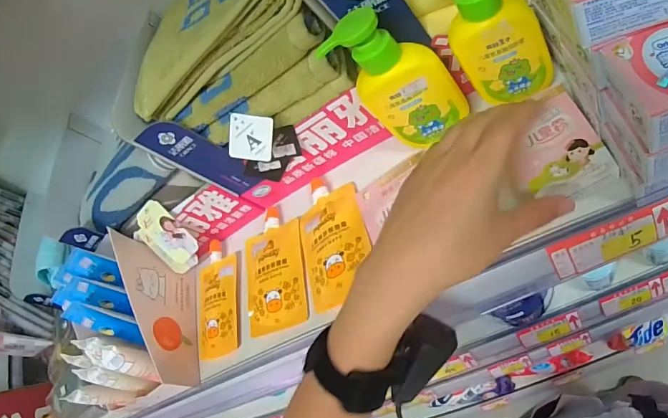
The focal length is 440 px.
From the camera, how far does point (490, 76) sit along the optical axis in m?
0.319

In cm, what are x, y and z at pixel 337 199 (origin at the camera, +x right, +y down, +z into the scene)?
(0.4, -0.9, 41.9)

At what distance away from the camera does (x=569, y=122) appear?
0.976 ft

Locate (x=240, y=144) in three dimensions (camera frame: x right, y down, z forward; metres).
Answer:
(-0.084, -0.057, 0.382)

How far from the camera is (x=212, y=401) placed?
47.4 cm

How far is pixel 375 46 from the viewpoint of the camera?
0.294 m

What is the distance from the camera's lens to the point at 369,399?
0.863 ft

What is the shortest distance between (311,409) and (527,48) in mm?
299

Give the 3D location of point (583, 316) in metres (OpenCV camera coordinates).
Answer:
(0.324, 0.138, 0.497)

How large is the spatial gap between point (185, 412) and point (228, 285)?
7.56 inches

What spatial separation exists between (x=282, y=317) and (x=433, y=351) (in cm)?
17.7

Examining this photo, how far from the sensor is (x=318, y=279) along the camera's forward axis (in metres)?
0.397

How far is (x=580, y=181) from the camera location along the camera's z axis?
10.90 inches

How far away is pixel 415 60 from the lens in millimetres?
311

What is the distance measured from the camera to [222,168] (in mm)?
425

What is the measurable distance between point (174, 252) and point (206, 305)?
0.070 metres

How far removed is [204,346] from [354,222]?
232 mm
